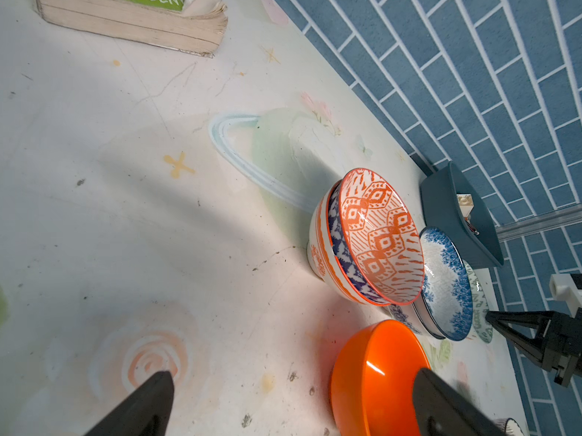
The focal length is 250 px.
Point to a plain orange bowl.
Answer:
(371, 379)

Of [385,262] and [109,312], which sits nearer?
[109,312]

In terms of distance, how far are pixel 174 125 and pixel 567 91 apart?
2.212ft

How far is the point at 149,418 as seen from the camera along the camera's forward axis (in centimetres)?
7.1

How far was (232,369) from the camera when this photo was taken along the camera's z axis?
6.69 inches

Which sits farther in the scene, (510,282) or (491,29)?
(510,282)

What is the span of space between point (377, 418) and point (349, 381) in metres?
0.08

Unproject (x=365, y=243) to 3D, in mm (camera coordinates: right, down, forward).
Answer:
(81, 27, 268)

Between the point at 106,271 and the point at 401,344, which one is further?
the point at 401,344

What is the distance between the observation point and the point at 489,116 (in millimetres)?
527

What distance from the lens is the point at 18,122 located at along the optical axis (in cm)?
14.4

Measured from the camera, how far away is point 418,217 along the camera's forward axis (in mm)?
494

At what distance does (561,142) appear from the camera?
0.55 meters

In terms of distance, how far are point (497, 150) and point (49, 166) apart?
30.52 inches

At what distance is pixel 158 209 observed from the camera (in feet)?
0.58

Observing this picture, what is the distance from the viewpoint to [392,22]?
0.42 metres

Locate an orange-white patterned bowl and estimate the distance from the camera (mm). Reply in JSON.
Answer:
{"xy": [378, 237], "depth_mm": 268}

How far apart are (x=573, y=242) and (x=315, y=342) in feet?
2.65

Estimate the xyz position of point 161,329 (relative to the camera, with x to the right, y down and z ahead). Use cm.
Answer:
(-8.0, 6.6, 15.2)
